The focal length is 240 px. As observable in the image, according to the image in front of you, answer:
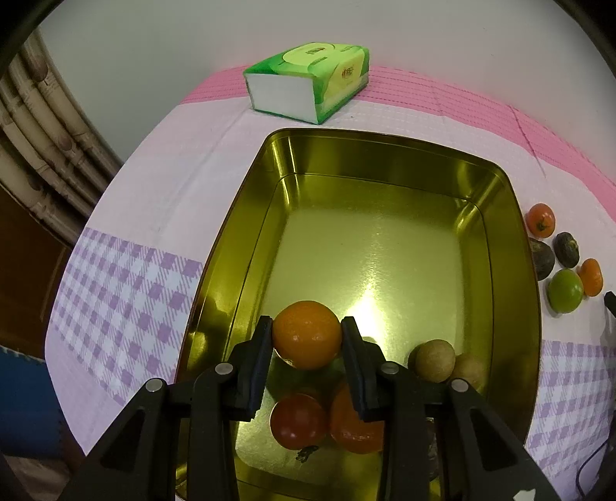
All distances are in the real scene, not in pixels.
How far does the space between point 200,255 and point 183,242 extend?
2.4 centimetres

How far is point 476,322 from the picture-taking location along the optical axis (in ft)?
0.410

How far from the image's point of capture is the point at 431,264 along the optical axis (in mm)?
147

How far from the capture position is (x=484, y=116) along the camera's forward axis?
231mm

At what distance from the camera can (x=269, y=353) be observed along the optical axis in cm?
9.7

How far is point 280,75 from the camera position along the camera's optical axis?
0.191 metres

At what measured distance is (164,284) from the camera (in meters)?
0.159

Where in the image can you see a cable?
[578,473]

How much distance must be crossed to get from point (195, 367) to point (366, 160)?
6.68 inches

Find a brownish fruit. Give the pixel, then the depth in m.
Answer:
(435,361), 0.100 m

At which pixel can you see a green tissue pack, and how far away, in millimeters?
(309, 81), 184 millimeters

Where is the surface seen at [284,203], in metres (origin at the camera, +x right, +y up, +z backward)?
(-0.018, 0.035, -0.178)

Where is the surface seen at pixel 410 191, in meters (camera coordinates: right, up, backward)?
(0.082, 0.048, -0.175)

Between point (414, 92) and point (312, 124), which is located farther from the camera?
point (414, 92)

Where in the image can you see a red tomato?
(297,421)

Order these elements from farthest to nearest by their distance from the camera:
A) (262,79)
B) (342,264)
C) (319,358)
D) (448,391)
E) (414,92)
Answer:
(414,92), (262,79), (342,264), (319,358), (448,391)

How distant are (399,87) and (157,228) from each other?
0.351 meters

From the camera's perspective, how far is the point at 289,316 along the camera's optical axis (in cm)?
10.2

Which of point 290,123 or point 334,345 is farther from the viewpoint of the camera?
point 290,123

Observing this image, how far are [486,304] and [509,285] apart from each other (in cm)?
2.3

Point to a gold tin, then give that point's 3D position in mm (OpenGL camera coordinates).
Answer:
(387, 153), at (55, 68, -152)

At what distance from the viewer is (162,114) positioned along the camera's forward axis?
1.632 ft
